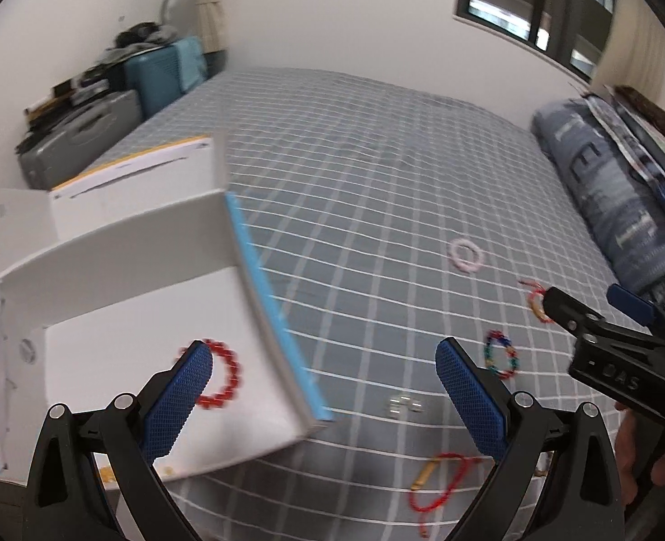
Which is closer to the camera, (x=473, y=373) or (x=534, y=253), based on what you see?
(x=473, y=373)

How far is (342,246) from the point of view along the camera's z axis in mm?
398

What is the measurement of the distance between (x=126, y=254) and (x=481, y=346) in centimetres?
43.6

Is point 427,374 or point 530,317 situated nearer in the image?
point 427,374

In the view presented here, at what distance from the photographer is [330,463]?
8.54 inches

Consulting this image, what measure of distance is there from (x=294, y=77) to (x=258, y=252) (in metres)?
0.896

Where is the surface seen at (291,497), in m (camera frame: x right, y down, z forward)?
(-0.035, 0.208, 0.189)

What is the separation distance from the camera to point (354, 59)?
0.891 meters

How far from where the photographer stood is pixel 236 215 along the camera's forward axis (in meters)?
0.238

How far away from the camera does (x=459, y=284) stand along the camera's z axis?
0.377 meters

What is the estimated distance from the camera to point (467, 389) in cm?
8.2

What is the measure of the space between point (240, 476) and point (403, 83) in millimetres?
1262

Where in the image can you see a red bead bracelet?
(225,378)

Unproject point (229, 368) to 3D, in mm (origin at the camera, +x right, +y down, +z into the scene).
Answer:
(-106, 102, 263)

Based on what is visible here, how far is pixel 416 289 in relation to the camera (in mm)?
359

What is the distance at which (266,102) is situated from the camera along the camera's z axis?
0.777 m

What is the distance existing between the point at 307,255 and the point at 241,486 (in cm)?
29.3

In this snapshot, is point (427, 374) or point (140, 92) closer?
point (427, 374)
